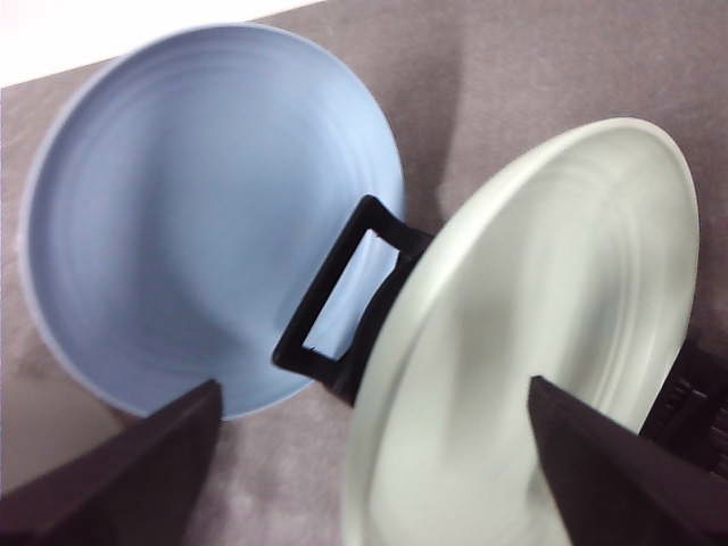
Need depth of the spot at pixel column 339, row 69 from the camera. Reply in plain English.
The spot at pixel column 339, row 69 has a depth from the camera of 26.3 cm.
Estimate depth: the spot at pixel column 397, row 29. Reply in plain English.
From the lens, the spot at pixel column 397, row 29 is about 40.3 cm away.
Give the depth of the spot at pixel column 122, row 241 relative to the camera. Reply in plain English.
The distance between the lens and the spot at pixel column 122, row 241 is 23.8 cm.
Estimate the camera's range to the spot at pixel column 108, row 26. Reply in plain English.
The range from the camera to the spot at pixel column 108, row 26 is 50.7 cm.
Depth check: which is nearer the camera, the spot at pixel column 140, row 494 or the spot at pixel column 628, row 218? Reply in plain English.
The nearer to the camera, of the spot at pixel column 140, row 494 and the spot at pixel column 628, row 218, is the spot at pixel column 140, row 494.
